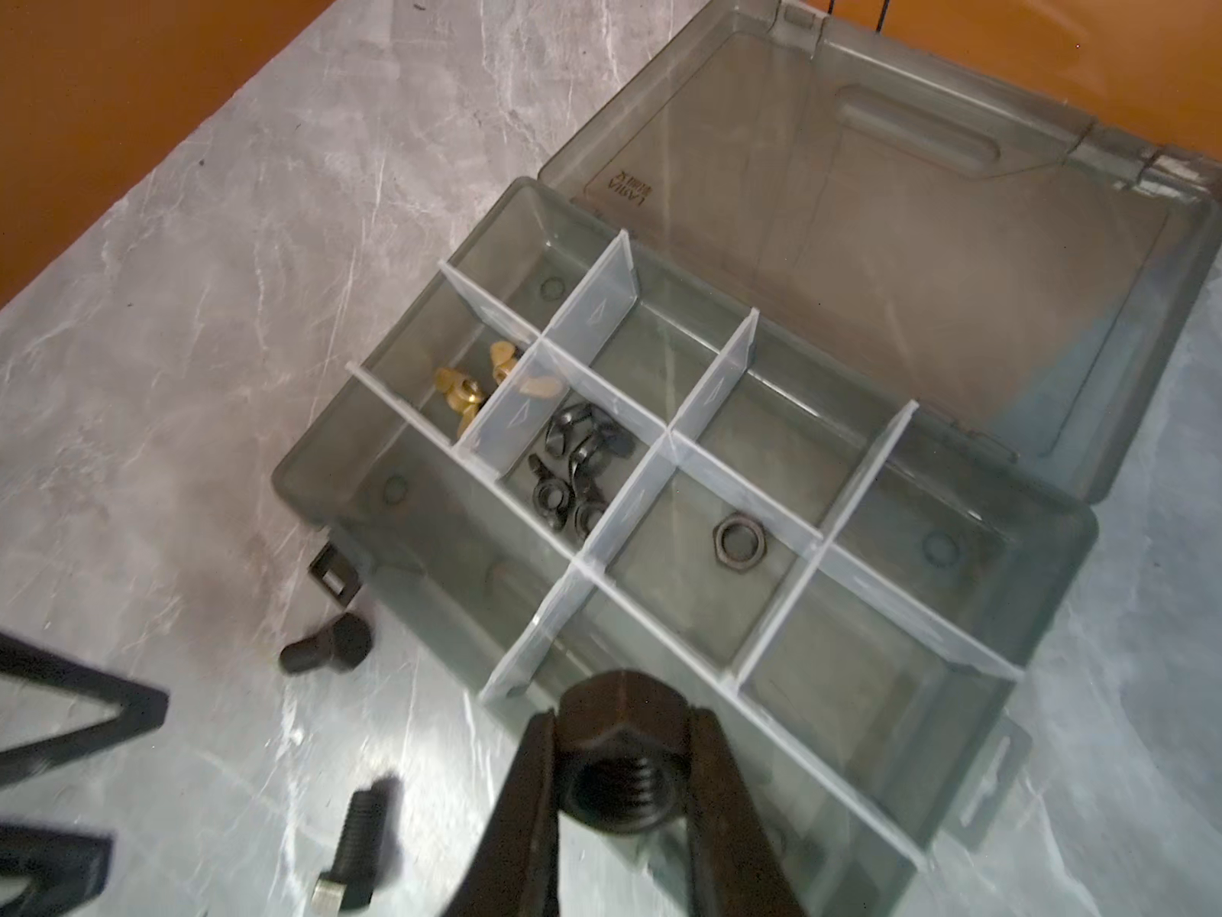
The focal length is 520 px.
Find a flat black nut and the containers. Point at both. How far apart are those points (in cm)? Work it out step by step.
Flat black nut: at (740, 543), depth ≈ 24.7 cm
Containers: at (879, 682), depth ≈ 22.3 cm
Offset across the image ≈ 7.6 cm
Depth offset = 24.7 − 22.3 = 2.4 cm
Distance = √(offset across the image² + depth offset²) = √(7.6² + 2.4²) = 8.0 cm
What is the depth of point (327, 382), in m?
0.318
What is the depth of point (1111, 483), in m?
0.231
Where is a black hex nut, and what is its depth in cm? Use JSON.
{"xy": [618, 711], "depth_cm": 8.1}
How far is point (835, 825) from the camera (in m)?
0.211
